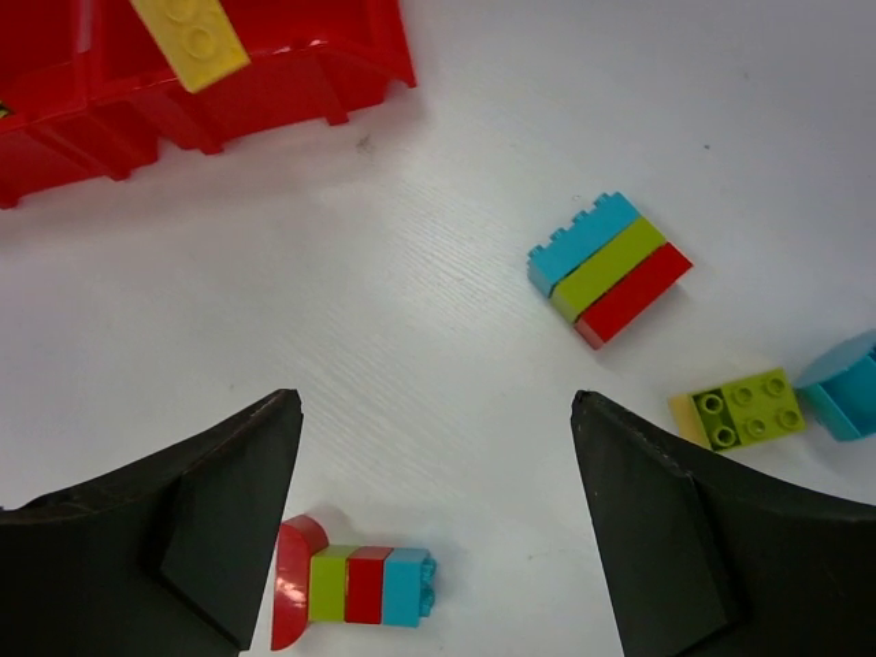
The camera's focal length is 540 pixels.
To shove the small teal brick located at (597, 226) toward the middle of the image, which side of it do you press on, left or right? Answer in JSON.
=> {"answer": "right"}
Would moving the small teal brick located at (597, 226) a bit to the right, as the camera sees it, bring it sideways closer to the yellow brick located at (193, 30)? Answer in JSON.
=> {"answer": "no"}
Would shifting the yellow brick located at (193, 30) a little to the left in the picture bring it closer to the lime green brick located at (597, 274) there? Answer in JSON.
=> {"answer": "no"}
